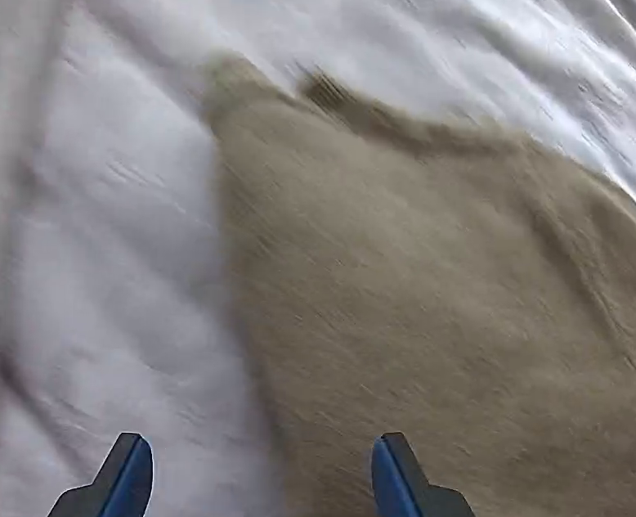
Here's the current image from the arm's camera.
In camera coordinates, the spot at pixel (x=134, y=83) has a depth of 217 millimeters.
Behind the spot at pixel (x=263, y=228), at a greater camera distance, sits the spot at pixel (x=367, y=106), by 38 millimeters.
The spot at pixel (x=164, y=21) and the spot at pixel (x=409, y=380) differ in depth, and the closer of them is the spot at pixel (x=409, y=380).
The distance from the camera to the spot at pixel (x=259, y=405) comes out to 175 millimeters.
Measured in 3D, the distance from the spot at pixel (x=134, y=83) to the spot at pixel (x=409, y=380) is 178 millimeters.
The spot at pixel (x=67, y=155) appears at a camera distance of 194 millimeters.
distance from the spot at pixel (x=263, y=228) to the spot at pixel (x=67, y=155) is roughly 96 millimeters
